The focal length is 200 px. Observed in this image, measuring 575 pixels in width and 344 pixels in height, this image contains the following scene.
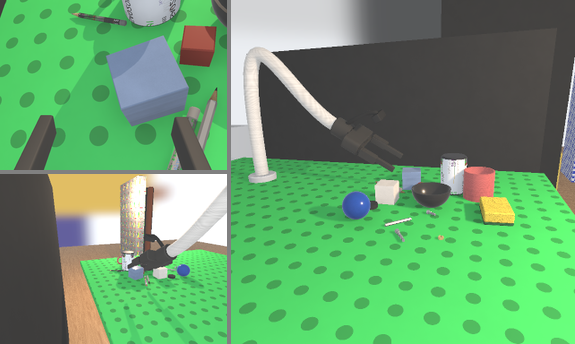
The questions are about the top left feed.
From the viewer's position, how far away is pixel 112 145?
0.208 metres

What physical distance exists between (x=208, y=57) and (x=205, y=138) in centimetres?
8.0

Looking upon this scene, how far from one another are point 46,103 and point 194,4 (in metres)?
0.229

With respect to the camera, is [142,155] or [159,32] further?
[159,32]

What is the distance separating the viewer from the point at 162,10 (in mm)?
236

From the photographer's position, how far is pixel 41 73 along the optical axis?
0.273 meters

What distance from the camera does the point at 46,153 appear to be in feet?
0.413

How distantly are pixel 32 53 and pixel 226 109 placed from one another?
25.8 centimetres

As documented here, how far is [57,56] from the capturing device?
0.279m

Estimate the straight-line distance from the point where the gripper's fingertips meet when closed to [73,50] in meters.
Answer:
0.164

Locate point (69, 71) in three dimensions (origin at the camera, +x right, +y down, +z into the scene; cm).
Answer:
(-5.8, -1.8, 26.3)

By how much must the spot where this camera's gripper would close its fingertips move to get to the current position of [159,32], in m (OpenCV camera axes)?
(0.059, -0.095, 0.111)

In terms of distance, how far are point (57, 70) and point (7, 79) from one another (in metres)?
0.078

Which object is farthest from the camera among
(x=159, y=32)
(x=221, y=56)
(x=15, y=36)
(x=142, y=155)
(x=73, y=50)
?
(x=15, y=36)

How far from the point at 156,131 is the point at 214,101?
2.48 inches

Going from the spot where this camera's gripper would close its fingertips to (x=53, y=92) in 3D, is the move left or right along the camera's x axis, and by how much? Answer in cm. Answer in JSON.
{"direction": "left", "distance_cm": 7.7}

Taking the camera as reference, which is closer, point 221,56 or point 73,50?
point 221,56

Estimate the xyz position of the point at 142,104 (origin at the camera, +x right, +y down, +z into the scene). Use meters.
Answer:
(0.024, 0.016, 0.164)

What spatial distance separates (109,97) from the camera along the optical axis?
0.233 metres

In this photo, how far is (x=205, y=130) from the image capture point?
0.607 ft

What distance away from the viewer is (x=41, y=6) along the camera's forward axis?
0.336 meters

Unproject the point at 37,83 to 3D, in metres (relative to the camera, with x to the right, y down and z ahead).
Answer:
(-0.101, -0.002, 0.268)

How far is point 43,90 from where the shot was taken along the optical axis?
0.260 metres

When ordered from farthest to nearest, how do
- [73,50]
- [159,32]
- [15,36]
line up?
[15,36] → [73,50] → [159,32]

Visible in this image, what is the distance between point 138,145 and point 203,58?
0.367 feet

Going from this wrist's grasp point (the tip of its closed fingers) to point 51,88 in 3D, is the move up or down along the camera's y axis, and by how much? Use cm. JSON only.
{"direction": "up", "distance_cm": 2.4}
